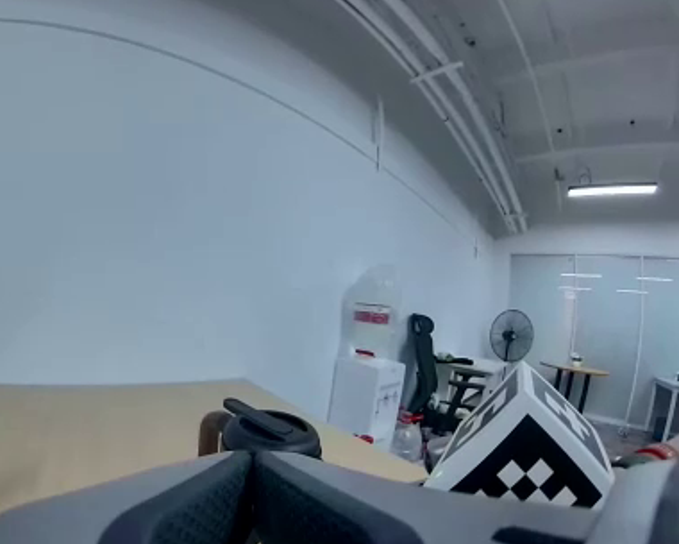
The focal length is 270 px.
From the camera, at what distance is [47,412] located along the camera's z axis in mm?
373

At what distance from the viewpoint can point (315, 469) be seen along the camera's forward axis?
8.4cm

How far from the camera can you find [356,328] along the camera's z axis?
161.9 cm

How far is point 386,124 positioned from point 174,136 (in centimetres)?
183.5

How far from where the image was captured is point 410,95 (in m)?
2.74

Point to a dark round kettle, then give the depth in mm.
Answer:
(265, 428), 218 mm

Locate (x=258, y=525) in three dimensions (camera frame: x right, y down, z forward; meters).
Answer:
(-0.026, 0.103, 0.078)

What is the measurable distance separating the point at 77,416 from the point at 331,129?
1.95m

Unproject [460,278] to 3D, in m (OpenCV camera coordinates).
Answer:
(1.441, 0.048, 3.317)

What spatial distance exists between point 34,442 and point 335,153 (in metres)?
1.94

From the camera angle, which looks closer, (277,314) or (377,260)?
(277,314)

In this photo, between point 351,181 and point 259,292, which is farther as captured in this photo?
point 351,181

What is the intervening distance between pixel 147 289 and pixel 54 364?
446 mm

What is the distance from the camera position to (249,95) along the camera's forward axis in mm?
1273

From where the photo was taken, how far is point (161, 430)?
1.623ft

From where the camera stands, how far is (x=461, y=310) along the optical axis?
336.4 cm

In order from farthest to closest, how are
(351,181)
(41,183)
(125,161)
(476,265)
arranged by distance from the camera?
(476,265) > (351,181) > (125,161) > (41,183)

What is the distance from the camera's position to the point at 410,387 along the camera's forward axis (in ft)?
7.56
